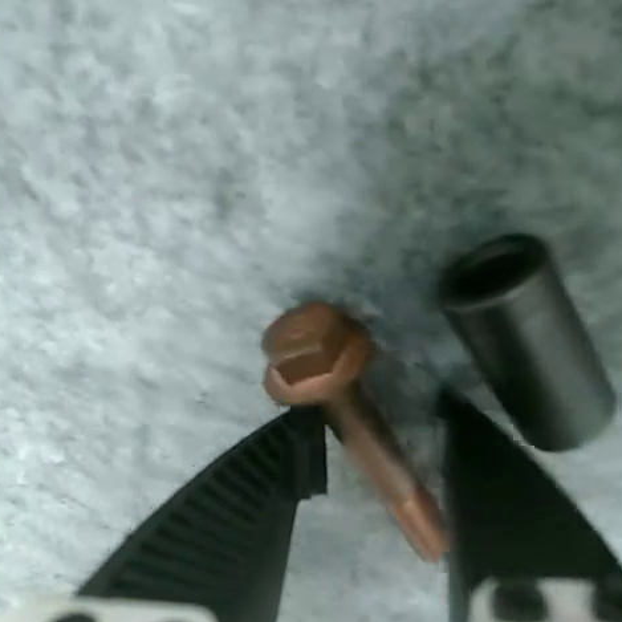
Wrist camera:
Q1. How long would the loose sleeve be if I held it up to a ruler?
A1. 3.7 centimeters

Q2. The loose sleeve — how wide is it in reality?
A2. 1.7 centimeters

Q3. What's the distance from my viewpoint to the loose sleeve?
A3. 9.0 centimeters

